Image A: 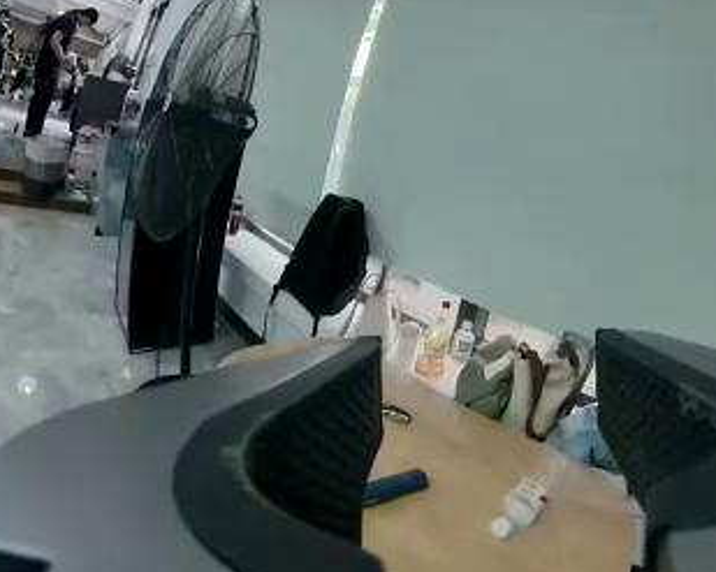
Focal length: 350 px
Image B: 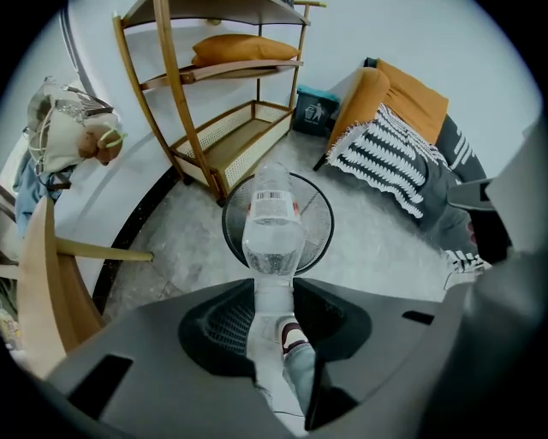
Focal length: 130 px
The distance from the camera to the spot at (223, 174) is 0.4 meters.
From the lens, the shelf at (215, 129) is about 0.6 meters away.
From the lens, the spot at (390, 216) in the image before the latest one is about 1.4 meters away.
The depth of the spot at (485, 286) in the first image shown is 1.1 meters.
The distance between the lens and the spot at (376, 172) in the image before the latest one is 1.4 meters.
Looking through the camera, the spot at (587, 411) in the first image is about 0.8 meters away.
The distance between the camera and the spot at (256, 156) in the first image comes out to 2.2 meters.
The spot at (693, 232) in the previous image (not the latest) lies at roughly 0.6 meters from the camera.
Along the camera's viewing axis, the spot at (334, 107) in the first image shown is 1.6 meters out.
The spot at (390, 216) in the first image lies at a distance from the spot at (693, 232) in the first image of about 1.1 meters.
